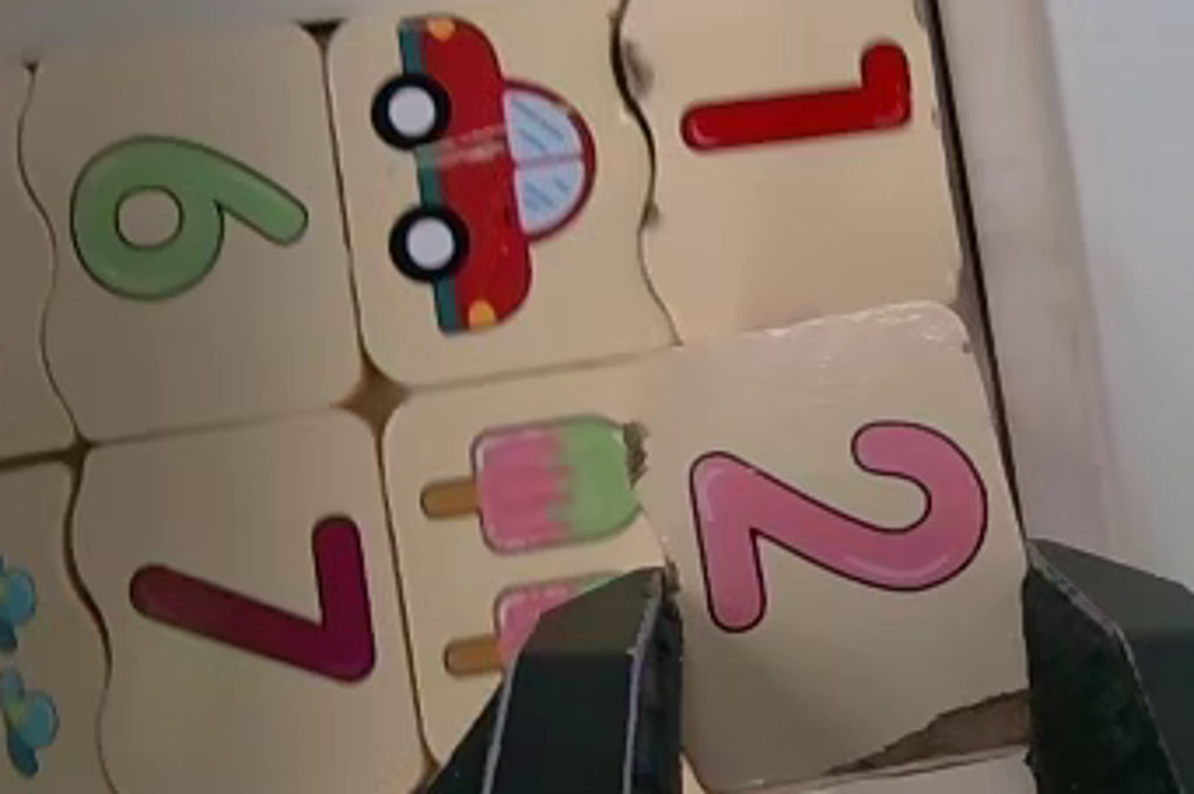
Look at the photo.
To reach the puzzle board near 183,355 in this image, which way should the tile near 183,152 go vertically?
down
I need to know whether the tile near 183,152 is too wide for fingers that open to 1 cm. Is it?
Yes.
